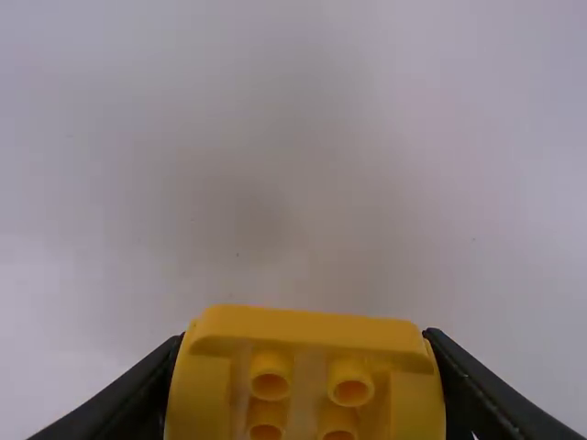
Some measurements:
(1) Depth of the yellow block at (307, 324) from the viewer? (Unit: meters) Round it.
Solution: 0.08 m
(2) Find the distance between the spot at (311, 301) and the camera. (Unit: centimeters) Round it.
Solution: 14 cm
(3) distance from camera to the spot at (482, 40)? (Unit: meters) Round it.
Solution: 0.11 m
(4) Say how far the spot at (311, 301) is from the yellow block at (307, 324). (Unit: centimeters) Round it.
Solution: 6 cm
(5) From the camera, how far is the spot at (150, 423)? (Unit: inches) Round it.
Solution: 3 in
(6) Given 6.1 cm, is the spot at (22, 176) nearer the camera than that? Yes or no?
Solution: No
